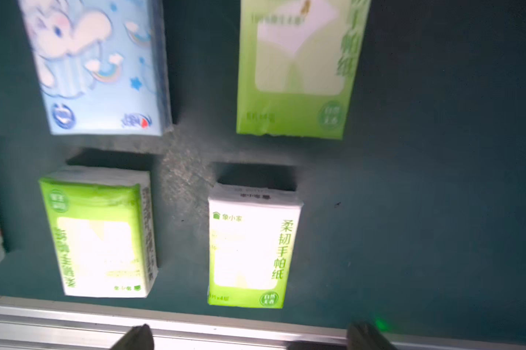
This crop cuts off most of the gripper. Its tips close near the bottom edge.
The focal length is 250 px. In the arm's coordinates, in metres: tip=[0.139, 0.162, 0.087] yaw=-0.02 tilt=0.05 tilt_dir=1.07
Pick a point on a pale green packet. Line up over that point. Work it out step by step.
Pale green packet: at (253, 216)
Going straight down, the gripper lands at: (244, 252)
Error right in the image ≈ 0.006 m
Error up in the image ≈ 0.022 m
Image right, in the arm's axes = (cos(yaw), sin(yaw)) = (cos(-0.02), sin(-0.02)) = (1.000, -0.020)
Image up, in the arm's axes = (-sin(yaw), cos(yaw)) = (0.020, 1.000)
Move = error right × image right + error up × image up = 0.006 × (1.000, -0.020) + 0.022 × (0.020, 1.000) = (0.006, 0.022) m
Target = tip + move = (0.139, 0.162) + (0.006, 0.022) = (0.145, 0.184) m
Distance to move = √(0.006² + 0.022²) = 0.023 m
Lined up to begin with (within 0.02 m)? 0.023 ≥ 0.02, so no
